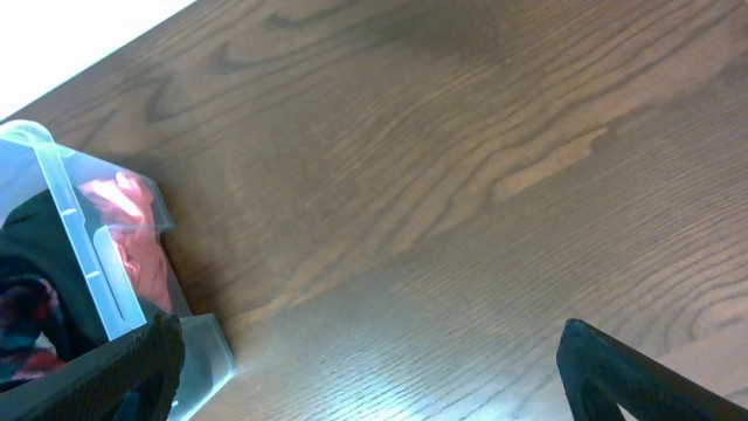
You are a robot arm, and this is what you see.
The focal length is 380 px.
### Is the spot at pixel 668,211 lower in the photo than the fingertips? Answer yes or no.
no

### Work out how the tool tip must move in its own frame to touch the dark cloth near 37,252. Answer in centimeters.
left by 27.9, down by 9.2, forward by 19.6

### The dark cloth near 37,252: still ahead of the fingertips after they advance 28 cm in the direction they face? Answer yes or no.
no

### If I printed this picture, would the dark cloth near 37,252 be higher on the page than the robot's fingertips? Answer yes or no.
yes

